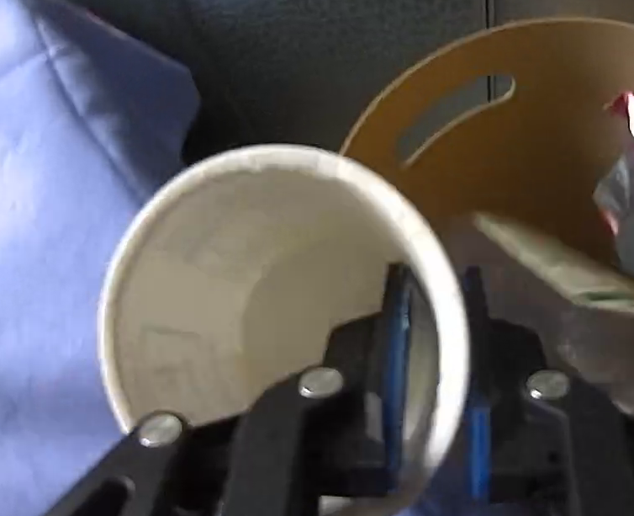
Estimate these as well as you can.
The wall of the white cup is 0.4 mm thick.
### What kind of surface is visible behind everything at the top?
A dark, leather-like surface with a seam in it.

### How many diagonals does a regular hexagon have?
A hexagon has 9 diagonals.

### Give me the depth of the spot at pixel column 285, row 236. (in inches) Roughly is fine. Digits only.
5

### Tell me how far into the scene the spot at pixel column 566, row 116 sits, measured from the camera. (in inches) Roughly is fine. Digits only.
10

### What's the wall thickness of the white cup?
It's 0.4 mm.

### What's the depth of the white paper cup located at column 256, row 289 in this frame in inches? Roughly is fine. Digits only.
6

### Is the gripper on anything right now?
Yes, its fingers straddle the rim of the white cup, with one inside and one outside.

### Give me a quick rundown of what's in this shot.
A white cup is in the foreground with its open end toward the camera, and black gripper fingers are at its right side. Behind it on the right is a tan container with a slot handle and some items inside, including something red and silver at the edge. Blue-purple material fills the left side, with a dark surface at the top.

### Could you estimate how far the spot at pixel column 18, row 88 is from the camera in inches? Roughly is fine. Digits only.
9

